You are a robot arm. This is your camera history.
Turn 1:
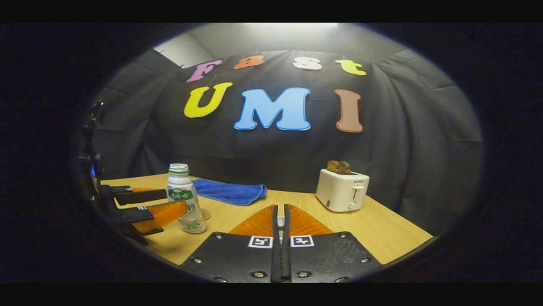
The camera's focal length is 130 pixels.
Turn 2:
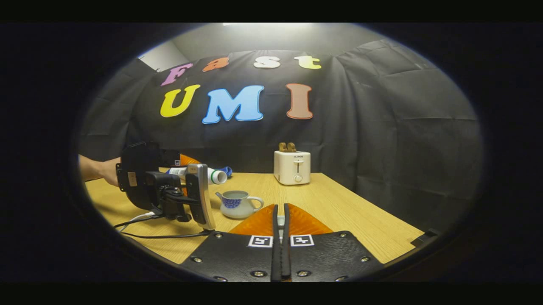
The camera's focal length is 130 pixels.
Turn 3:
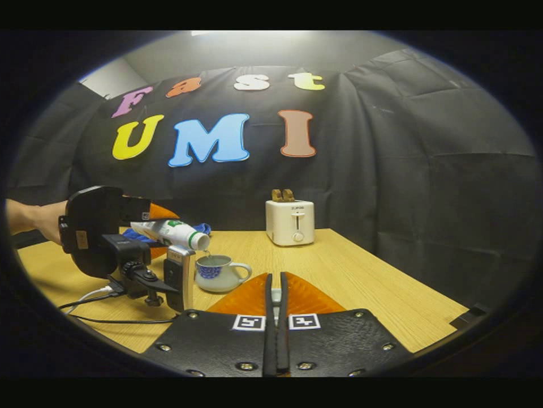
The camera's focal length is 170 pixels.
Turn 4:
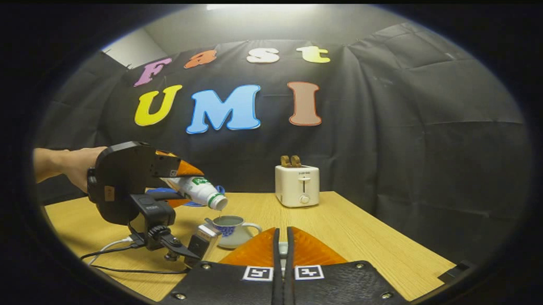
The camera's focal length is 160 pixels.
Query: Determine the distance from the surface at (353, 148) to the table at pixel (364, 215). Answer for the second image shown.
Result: ~52.9 centimeters
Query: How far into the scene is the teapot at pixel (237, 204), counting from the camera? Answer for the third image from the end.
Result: The depth is 26.4 centimeters.
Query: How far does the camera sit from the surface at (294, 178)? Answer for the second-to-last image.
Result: Approximately 71.9 centimeters.
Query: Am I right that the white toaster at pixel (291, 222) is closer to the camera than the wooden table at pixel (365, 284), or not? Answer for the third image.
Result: No.
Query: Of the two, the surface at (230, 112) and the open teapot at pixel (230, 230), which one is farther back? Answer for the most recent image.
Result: Looks like the surface at (230, 112).
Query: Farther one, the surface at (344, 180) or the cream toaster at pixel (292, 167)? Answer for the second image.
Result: The surface at (344, 180) is deeper.
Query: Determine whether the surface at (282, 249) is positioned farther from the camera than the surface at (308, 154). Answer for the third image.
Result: No.
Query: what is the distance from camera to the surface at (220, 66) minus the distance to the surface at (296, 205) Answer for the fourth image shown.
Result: 23.2 centimeters farther.
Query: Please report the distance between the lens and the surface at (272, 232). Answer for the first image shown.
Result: Looks like 8.3 centimeters.
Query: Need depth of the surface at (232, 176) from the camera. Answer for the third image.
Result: It's about 70.3 centimeters away.
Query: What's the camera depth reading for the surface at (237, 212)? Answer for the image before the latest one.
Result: Looks like 72.2 centimeters.
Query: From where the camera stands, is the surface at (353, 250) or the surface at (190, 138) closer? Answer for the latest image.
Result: The surface at (353, 250).
